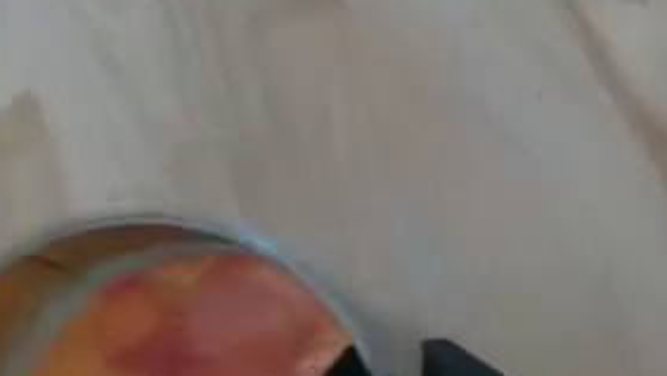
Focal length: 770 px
If I'm looking through this camera, how far away is point (481, 114)? -> 7.5 inches
What depth would a depth sensor at the camera report for point (228, 216)? -> 7.9 inches
Estimate the camera's range to point (616, 88). -> 7.2 inches
Point (616, 88) to point (389, 183), how far? -> 2.3 inches
